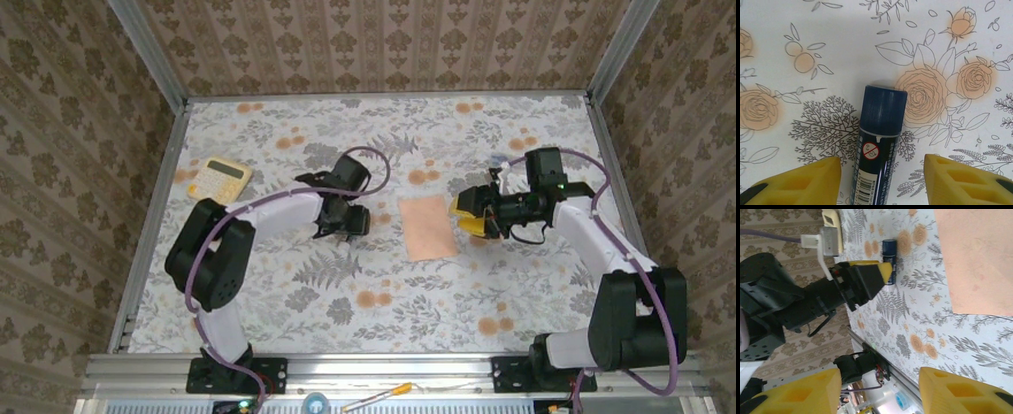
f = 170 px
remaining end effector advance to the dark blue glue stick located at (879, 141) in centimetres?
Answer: 0.6 cm.
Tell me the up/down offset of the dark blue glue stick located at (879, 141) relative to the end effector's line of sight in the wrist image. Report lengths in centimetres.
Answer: 1.1 cm up.
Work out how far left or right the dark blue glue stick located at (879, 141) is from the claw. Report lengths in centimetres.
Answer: 0.1 cm to the left.
